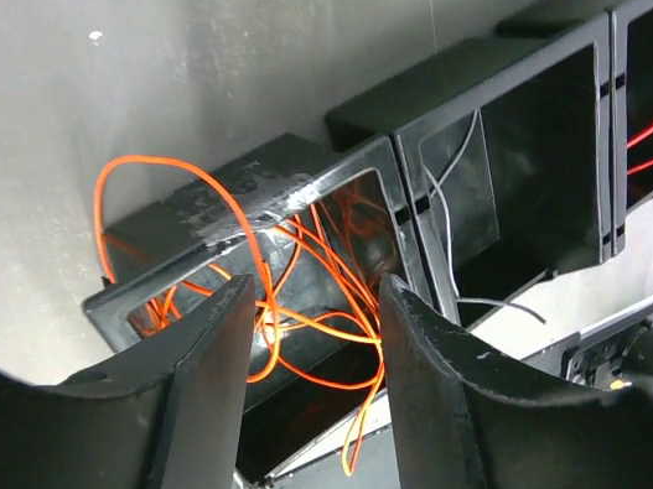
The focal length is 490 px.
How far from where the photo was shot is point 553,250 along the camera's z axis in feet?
1.01

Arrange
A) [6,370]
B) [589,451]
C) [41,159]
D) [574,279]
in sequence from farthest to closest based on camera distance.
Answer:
1. [574,279]
2. [6,370]
3. [41,159]
4. [589,451]

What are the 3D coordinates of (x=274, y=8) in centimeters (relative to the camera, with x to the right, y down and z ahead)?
(-2.4, -10.8, 21.5)

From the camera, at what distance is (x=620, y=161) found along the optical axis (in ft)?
0.83

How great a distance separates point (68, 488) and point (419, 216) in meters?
0.17

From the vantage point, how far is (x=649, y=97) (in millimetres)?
346

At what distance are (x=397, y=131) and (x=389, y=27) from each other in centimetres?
9.9

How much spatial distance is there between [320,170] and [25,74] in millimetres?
120

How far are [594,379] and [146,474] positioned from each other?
510 millimetres

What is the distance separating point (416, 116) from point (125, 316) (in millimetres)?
124

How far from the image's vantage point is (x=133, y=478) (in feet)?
0.20

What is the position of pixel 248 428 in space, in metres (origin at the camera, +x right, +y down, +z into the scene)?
(-0.046, 0.108, 0.285)

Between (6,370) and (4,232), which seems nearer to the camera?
(4,232)

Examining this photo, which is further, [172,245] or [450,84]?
[450,84]

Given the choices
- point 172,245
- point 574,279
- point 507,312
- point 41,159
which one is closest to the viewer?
point 172,245

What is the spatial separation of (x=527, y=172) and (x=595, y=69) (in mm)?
84

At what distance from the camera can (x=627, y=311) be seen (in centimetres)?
49.2

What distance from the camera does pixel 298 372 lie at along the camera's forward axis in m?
0.29

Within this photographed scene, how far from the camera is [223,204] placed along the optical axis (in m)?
0.19

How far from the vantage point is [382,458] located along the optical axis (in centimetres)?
38.0

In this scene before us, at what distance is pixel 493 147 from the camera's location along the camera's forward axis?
0.31m

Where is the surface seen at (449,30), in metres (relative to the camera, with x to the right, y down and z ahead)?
(0.068, -0.119, 0.265)

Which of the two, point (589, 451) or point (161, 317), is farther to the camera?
point (161, 317)
